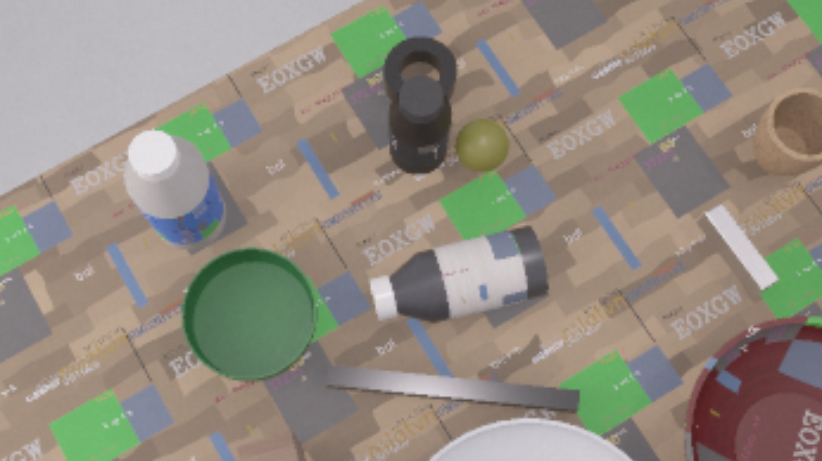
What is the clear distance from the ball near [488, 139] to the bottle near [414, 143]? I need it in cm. 0.5
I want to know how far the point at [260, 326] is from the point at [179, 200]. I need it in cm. 11.8
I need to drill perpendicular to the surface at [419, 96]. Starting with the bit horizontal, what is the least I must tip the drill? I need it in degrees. 90
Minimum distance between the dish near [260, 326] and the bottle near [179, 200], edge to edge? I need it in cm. 2.0
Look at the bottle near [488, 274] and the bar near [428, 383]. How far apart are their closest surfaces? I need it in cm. 3.4
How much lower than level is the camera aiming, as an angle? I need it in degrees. 72
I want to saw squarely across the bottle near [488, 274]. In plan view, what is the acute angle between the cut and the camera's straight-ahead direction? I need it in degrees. 14
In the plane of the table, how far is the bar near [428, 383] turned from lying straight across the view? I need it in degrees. 5
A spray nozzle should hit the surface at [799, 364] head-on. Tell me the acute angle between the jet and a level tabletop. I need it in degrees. 55
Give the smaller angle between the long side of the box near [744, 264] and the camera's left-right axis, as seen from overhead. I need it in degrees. 58
